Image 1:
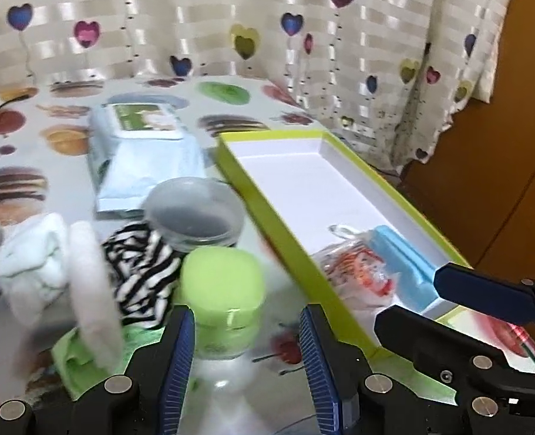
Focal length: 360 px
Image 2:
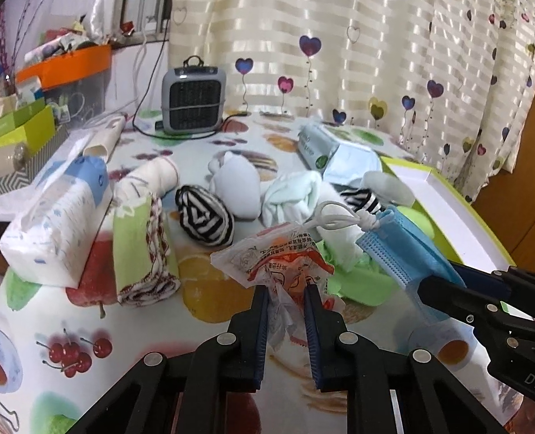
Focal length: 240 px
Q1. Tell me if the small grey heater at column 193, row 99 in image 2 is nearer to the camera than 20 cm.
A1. No

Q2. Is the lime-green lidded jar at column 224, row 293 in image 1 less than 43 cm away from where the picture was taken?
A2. Yes

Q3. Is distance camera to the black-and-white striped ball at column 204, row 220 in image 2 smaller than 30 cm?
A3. Yes

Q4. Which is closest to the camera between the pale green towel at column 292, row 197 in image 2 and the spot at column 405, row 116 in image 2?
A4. The nearer one is the pale green towel at column 292, row 197 in image 2.

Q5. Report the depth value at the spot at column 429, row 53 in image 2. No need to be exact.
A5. It's about 51 cm away.

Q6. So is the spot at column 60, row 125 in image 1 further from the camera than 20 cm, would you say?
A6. Yes

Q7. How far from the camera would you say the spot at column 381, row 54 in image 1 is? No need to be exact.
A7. Estimated at 80 cm.

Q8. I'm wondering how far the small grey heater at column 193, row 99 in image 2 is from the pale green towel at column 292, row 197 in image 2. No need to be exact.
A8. Estimated: 29 cm.

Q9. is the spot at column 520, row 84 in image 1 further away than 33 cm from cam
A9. Yes

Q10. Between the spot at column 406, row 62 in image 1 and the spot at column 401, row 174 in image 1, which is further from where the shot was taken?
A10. The spot at column 401, row 174 in image 1, by depth.

